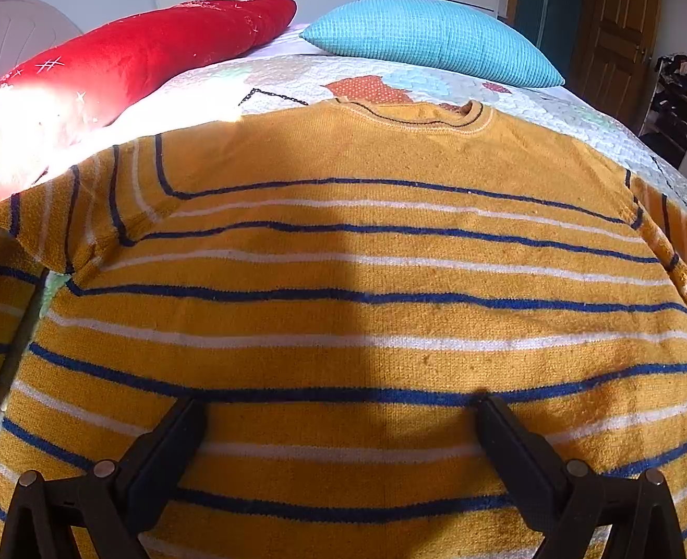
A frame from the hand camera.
The spot at (x=254, y=272) is at a depth of 0.131m.
The segment joining the spot at (x=291, y=472) and the spot at (x=104, y=439) has a length of 0.071m.
From the lens, the spot at (x=104, y=439) is about 0.081m away.
The distance from the camera to the spot at (x=181, y=527) comes out to 0.065m.
